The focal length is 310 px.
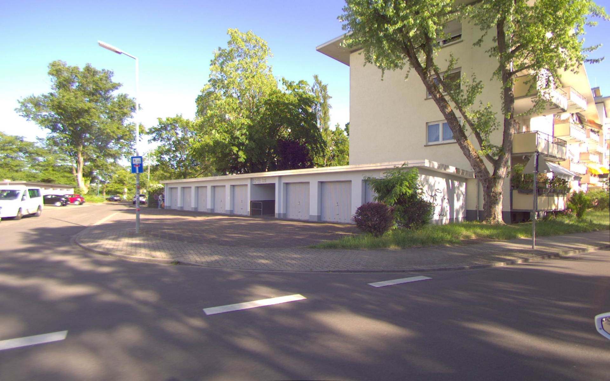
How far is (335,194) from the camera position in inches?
657

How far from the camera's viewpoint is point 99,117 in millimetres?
51469

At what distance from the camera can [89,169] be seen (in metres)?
57.1

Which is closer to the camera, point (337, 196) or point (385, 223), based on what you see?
point (385, 223)

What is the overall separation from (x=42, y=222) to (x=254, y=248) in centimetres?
1261

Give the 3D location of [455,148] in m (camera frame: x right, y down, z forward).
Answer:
(8.46, -2.44, 17.92)

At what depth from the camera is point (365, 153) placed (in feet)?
72.9

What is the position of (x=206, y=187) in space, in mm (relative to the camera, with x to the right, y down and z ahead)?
(-8355, -445, 26021)

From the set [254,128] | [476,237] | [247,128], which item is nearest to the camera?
[476,237]

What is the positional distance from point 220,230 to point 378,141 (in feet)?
43.6

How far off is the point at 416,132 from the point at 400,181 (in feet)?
33.5

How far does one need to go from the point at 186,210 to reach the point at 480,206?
70.2ft

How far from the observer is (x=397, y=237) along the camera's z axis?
9.50 metres

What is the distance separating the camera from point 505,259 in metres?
8.07

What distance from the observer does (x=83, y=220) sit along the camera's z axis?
16.6m

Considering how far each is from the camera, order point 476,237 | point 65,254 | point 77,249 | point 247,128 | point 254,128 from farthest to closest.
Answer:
point 247,128 → point 254,128 → point 476,237 → point 77,249 → point 65,254

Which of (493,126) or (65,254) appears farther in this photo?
(493,126)

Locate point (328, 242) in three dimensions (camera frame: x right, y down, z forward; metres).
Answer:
(0.60, 1.37, 8.99)

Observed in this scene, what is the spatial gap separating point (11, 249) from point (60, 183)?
162 ft

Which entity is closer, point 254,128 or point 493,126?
point 493,126

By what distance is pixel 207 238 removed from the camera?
32.9ft

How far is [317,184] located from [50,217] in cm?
1475

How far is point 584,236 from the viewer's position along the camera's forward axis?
12568 mm
